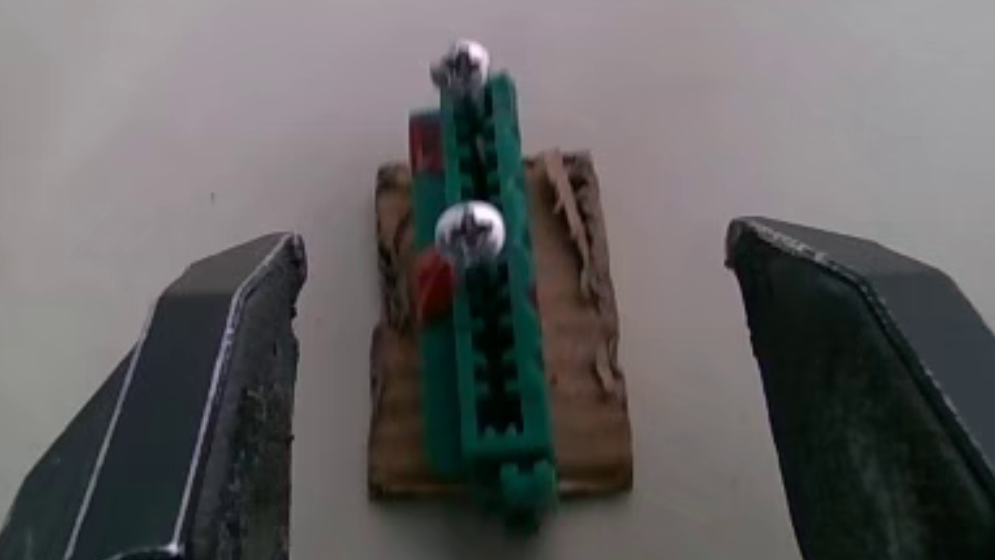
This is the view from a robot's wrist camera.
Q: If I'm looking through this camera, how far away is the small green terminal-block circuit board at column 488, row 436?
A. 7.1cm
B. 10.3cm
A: B.
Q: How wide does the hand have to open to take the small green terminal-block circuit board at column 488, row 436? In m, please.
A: 0.014m
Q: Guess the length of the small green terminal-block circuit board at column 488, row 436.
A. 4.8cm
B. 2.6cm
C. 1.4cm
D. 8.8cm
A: A.
